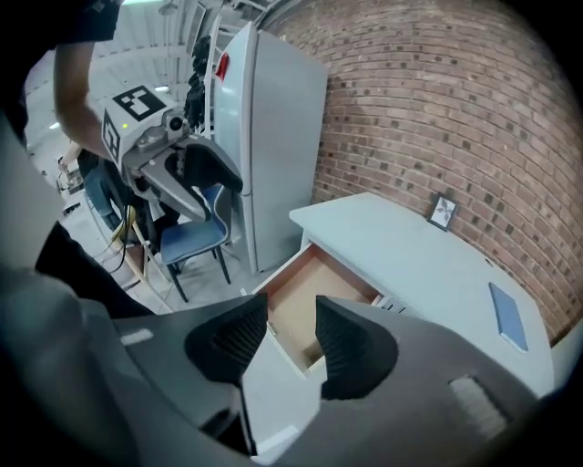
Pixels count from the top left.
**the depth at the point at (186, 127)? [m] Return JSON.**
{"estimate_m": 0.125}

**Give me the depth of the point at (250, 171). [m] Return JSON.**
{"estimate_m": 0.605}

**Is the point at (302, 277) out past 0.88 m from the camera? Return JSON.**
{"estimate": false}

**Say the depth of the point at (168, 268). [m] Return JSON.**
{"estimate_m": 0.571}

**Can you measure the point at (290, 102) to the point at (186, 127)? [m] Return JSON.**
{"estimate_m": 0.652}

**which of the point at (290, 102) and the point at (213, 160) does the camera see from farther away
Return JSON.**
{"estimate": "point at (290, 102)"}

